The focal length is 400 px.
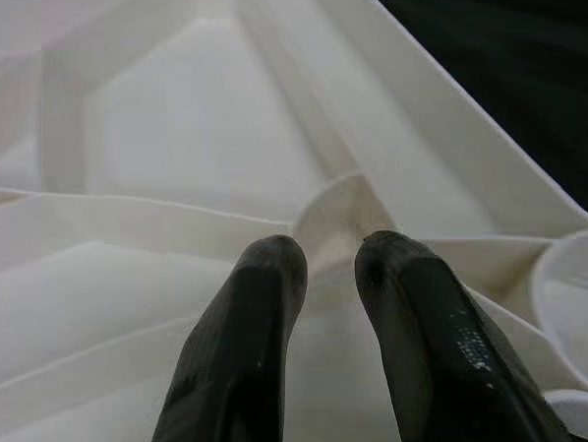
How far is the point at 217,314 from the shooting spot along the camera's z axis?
67mm

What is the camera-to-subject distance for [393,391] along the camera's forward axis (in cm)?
7.7

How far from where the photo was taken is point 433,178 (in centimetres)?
15.8

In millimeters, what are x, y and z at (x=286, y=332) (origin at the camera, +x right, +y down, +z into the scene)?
(-1, 19, 69)

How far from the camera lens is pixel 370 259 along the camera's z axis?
89 millimetres

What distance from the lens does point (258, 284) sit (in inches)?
2.79

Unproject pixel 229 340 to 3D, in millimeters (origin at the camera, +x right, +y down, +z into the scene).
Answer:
(-10, 18, 61)

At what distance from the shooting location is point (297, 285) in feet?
0.27

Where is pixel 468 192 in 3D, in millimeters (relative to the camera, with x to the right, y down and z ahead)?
(67, -11, 153)

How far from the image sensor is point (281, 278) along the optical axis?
7.4 cm

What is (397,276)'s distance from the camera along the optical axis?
0.242 ft

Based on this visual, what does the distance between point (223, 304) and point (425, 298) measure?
0.03 metres

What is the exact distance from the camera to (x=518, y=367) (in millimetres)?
61

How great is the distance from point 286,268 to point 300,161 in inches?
4.01
